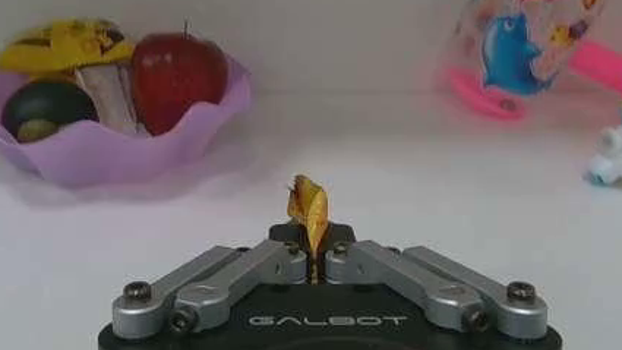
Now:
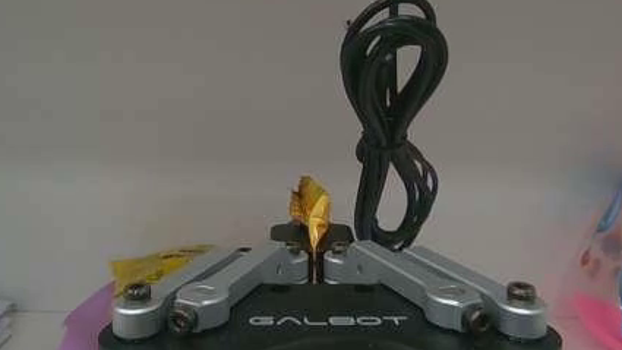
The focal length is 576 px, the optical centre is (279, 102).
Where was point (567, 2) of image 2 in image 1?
out of view
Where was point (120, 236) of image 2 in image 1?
[13, 17]
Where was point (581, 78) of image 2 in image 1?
out of view
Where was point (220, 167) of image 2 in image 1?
out of view
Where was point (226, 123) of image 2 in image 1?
out of view
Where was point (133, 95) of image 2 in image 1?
out of view
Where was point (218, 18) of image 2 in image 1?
out of view
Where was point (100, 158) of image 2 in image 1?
out of view
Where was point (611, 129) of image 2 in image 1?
out of view
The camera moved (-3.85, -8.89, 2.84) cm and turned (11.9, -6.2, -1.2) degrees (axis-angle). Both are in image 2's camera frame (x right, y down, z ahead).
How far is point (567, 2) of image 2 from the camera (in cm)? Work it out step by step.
In image 1: out of view, so can't triangulate
Depth ≈ 48.3 cm
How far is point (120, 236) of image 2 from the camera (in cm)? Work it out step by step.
In image 1: (13, 17)
Lens distortion: small
Corrected for the turn = (13, 17) rotated by (-11.9, 6.2, 1.2) degrees = (88, 134)
Parallax in y = 134 − 236 = -102 px
Pixels from centre = 134 − 102 = 32 px
Depth = (focal length × move down − pixels from centre × move ahead) ÷ parallax = (576 × (-8.89) − 32 × 2.84) ÷ (-102) = (-5120.64 − 90.88) ÷ (-102) = -5211.52 ÷ (-102) = 51.1 cm
